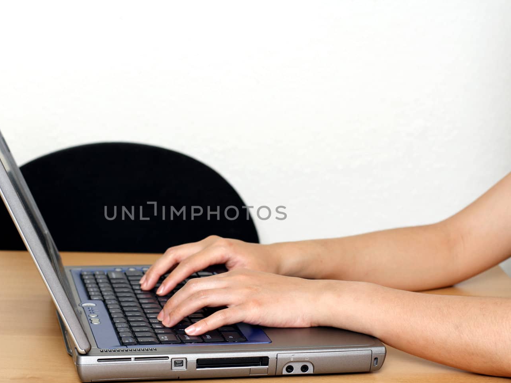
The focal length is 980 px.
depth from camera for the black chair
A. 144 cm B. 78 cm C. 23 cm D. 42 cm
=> A.
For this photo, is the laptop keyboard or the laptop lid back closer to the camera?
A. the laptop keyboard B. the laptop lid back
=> B.
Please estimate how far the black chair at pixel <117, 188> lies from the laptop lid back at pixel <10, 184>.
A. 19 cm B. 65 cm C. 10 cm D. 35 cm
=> B.
